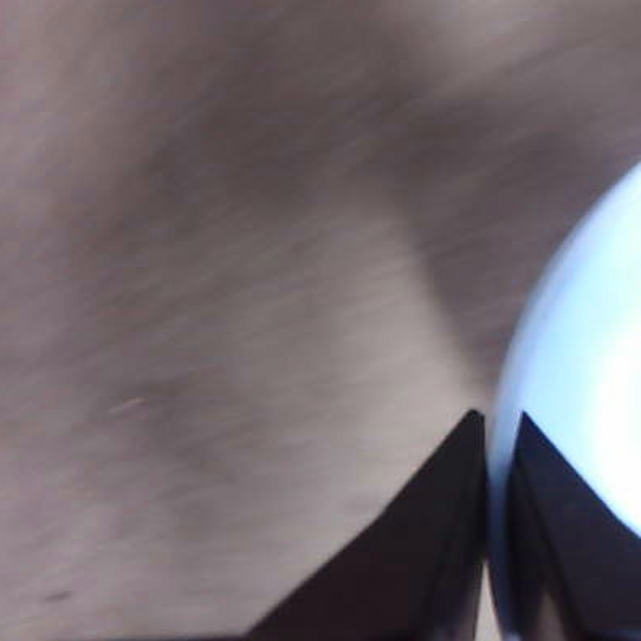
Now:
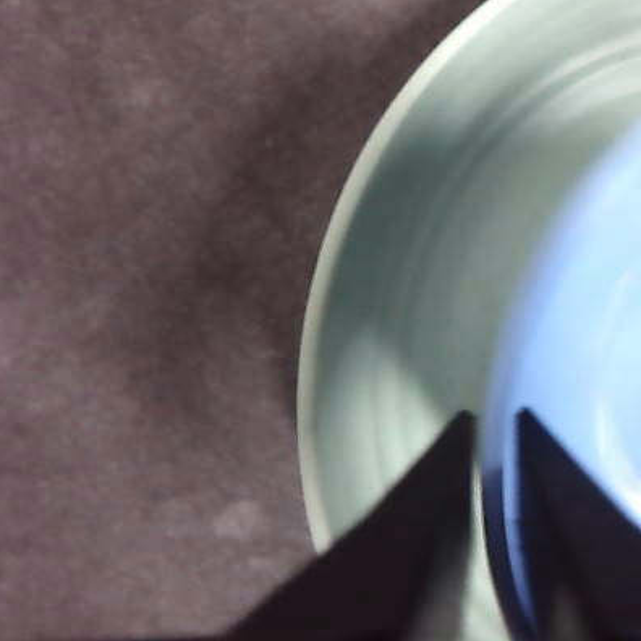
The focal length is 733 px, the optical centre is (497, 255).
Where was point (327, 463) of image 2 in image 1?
out of view
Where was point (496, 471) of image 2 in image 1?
moved
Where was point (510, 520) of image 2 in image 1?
moved
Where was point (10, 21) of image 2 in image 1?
out of view
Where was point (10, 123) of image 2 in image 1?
out of view
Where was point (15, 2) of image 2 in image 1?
out of view
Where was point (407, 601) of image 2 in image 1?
on the gripper
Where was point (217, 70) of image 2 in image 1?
out of view
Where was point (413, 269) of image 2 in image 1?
out of view
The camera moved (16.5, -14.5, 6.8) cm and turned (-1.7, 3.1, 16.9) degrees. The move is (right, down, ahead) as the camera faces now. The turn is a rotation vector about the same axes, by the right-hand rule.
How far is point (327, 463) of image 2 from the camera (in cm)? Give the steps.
In image 1: out of view, so can't triangulate
Estimated depth ≈ 15.1 cm
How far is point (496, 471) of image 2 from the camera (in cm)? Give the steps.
In image 1: it moved, so can't triangulate
Estimated depth ≈ 10.7 cm
